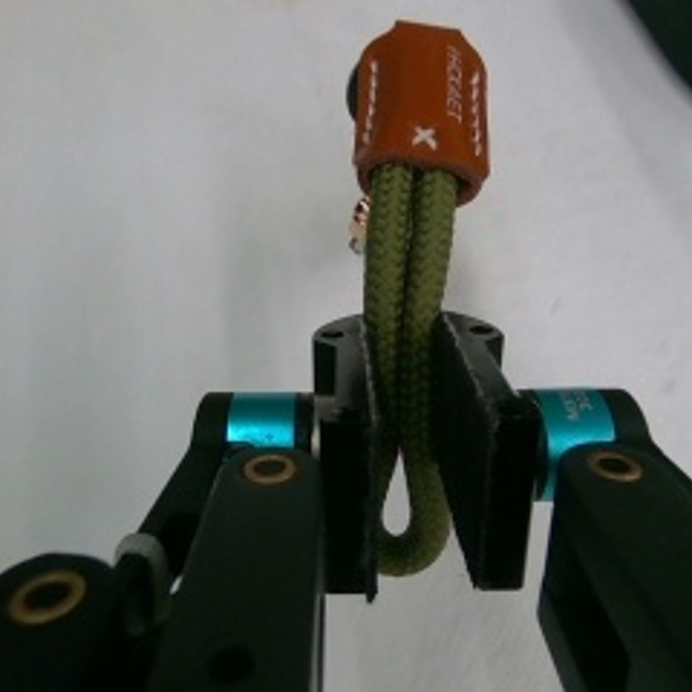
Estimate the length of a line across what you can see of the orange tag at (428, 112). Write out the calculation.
Actual span ≈ 2.0 cm
Opposite edges: (358, 112), (485, 112)
Span in the image = 485 − 358 = 127 px
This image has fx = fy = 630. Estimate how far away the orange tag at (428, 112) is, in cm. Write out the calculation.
Depth = focal length × actual span ÷ span in the image = 630 × 2.0 ÷ 127 = 9.9 cm
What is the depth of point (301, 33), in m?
0.264
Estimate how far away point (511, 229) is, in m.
0.228
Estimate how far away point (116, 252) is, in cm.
21.0
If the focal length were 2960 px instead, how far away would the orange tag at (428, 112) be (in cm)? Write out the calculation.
Depth = focal length × actual span ÷ span in the image = 2960 × 2.0 ÷ 127 = 46.6 cm
